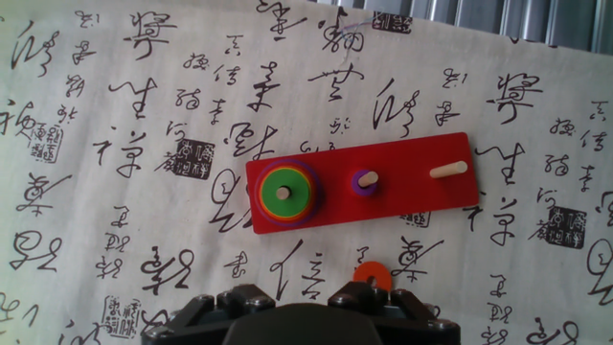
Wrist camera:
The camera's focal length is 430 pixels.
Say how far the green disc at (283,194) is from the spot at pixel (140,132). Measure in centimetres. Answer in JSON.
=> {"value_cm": 14.3}
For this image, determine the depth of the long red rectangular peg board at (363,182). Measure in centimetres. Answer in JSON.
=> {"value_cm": 30.8}
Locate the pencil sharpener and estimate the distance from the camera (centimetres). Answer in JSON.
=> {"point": null, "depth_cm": null}
